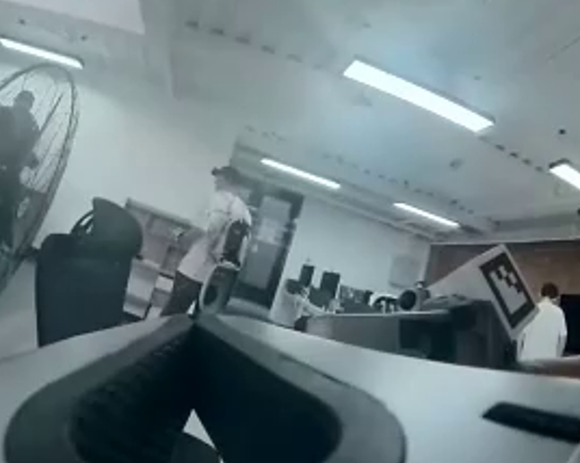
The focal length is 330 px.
Q1. Depth check: is the point at (x=57, y=241) in front of the point at (x=390, y=189) from the camera's point of view?
A1. Yes

Q2. How much greater is the camera distance to the point at (x=304, y=133) than to the point at (x=306, y=7)? A rough figure will do.
A2. 213 cm

Q3. Distance, the point at (x=306, y=7) to the point at (x=338, y=230)? A rough figure will do.
A3. 418 cm

Q4. I want to know how far the point at (x=72, y=379) is from the point at (x=124, y=5). A rough figure will do.
A4. 310 cm

Q5. Find the real distance, not the image one, between the point at (x=57, y=241) and the point at (x=304, y=133). A rough figure will do.
A5. 375 cm

Q6. Is the point at (x=72, y=379) out past 5 cm from the camera?
A6. Yes

